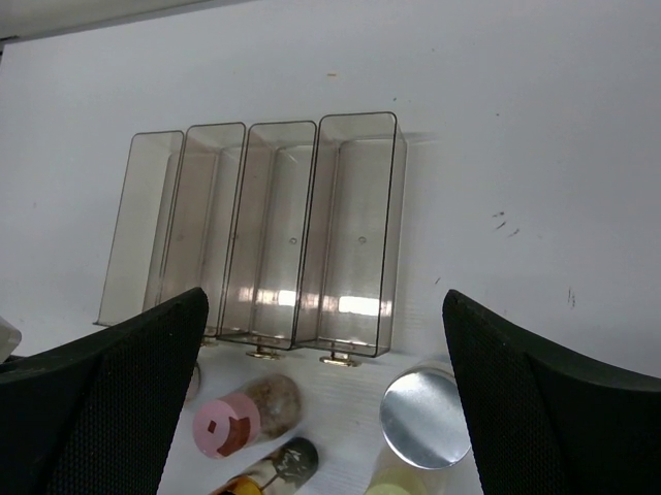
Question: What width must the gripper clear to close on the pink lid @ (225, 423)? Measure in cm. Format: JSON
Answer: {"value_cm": 5.5}

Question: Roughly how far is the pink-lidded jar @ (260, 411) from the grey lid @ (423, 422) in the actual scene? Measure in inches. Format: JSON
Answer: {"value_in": 6.9}

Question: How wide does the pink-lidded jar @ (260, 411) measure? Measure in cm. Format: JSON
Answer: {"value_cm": 4.8}

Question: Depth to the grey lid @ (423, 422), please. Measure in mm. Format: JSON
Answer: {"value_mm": 240}

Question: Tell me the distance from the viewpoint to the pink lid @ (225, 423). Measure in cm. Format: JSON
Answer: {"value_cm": 32.8}

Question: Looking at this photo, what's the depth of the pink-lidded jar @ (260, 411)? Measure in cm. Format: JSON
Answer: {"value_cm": 36.1}

